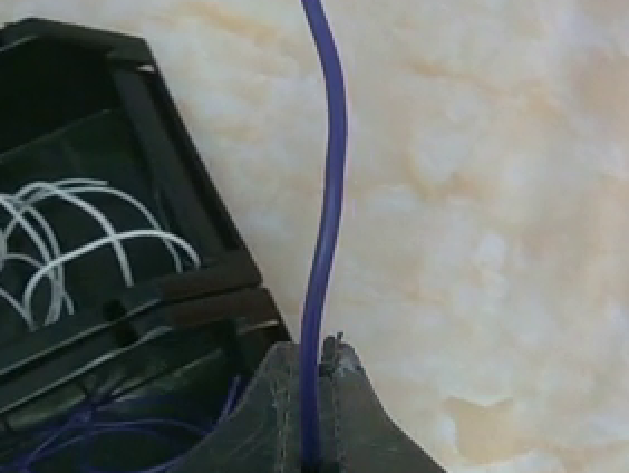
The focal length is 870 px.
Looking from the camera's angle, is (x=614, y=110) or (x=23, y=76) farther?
(x=614, y=110)

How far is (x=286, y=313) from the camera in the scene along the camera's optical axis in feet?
1.251

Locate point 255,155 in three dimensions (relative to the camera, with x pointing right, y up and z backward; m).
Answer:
(-0.027, 0.037, -0.400)

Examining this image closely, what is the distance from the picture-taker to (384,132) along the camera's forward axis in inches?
16.03

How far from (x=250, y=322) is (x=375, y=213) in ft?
0.300

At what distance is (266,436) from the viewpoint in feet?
0.329

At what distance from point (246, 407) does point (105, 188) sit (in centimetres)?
28.8

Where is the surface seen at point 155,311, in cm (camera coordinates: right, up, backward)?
(-5.5, -2.6, -30.0)

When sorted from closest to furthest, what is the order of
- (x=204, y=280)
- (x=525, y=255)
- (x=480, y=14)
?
(x=204, y=280) < (x=525, y=255) < (x=480, y=14)

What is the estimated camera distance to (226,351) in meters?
0.371

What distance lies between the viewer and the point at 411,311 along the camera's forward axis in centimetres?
38.6

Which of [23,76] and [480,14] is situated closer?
[23,76]

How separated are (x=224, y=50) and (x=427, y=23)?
0.099 m

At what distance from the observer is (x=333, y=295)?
38.5 centimetres

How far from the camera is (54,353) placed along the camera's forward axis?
0.293 metres

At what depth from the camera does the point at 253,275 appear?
348 mm

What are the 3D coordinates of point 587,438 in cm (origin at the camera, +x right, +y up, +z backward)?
(11.9, -8.8, -37.6)

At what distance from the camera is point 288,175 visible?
1.306 ft

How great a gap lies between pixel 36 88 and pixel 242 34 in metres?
0.106

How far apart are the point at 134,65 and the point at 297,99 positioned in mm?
82

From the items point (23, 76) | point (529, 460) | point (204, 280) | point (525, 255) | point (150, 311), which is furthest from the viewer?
point (525, 255)

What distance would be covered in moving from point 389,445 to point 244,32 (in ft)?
1.128

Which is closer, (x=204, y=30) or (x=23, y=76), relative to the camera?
(x=23, y=76)
